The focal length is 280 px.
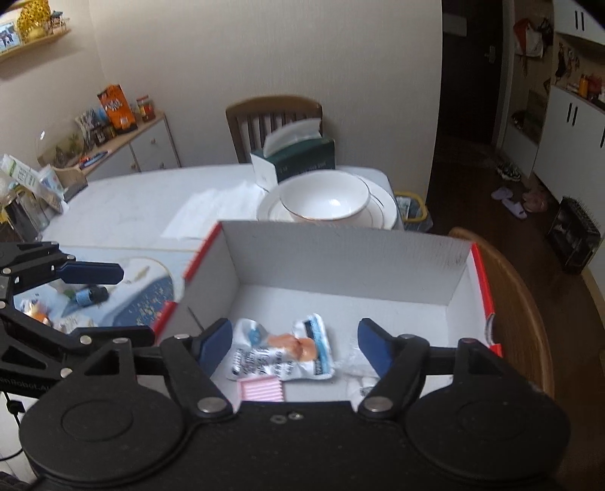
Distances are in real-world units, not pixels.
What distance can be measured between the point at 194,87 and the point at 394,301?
1.290 metres

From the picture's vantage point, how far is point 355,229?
0.275m

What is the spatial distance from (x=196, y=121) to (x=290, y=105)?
1.661ft

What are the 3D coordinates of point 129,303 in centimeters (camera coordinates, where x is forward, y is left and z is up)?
(37.7, 25.6, -6.9)

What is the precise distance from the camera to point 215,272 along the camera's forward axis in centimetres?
30.7

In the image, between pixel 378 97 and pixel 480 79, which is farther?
pixel 480 79

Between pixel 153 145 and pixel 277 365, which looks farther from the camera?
pixel 153 145

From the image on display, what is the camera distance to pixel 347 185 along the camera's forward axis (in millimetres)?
382

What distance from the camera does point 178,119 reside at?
3.994 feet

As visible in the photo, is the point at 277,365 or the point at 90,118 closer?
the point at 277,365

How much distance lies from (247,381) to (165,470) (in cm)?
26.3

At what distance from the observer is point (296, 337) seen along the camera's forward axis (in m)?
0.298

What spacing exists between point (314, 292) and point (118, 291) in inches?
12.58

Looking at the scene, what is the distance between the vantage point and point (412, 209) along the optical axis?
4.117ft

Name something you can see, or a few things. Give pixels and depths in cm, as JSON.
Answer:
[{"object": "table", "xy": [132, 204], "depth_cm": 59.6}, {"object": "silver snack pouch", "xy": [280, 351], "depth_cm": 28.4}, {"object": "blue label", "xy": [89, 295], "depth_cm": 36.7}]

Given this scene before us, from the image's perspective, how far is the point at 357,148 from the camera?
3.960 ft

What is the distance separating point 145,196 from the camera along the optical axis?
0.610 metres

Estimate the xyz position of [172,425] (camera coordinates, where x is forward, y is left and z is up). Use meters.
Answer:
(0.045, 0.024, -0.033)
